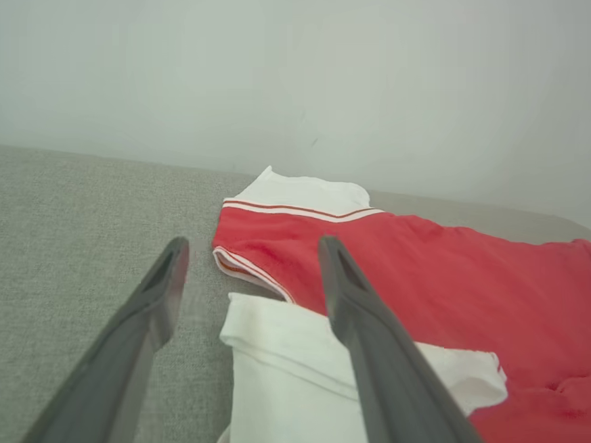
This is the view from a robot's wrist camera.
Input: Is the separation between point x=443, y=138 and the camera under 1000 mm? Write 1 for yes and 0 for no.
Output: 1
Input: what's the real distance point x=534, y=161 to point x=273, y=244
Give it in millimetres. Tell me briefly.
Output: 665 mm
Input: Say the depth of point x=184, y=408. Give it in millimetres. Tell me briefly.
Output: The camera is 140 mm from point x=184, y=408.
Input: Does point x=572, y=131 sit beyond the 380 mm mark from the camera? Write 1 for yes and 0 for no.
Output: 1
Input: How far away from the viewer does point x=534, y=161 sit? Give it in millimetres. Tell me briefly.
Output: About 686 mm.
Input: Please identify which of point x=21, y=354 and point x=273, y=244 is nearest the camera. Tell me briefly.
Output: Should be point x=21, y=354.
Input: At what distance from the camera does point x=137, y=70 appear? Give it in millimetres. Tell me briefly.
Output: Point x=137, y=70 sits about 390 mm away.
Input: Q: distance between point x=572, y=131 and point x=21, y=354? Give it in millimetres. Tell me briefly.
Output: About 864 mm, straight-line.
